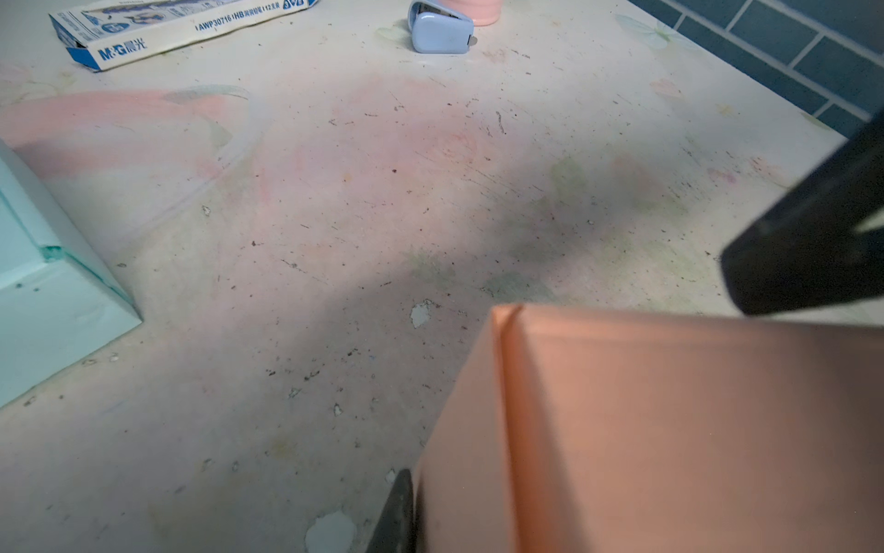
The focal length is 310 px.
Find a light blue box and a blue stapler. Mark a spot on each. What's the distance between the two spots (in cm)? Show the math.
Light blue box: at (66, 306), depth: about 12.2 cm
Blue stapler: at (440, 27), depth: about 28.4 cm
Difference in the image plane: about 28.1 cm
Depth difference = 28.4 - 12.2 = 16.2 cm
Distance = sqrt(difference in the image plane^2 + depth difference^2) = sqrt(28.1^2 + 16.2^2) = 32.4 cm
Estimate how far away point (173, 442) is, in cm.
12.9
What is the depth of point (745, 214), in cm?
25.9
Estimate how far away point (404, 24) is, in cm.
31.9
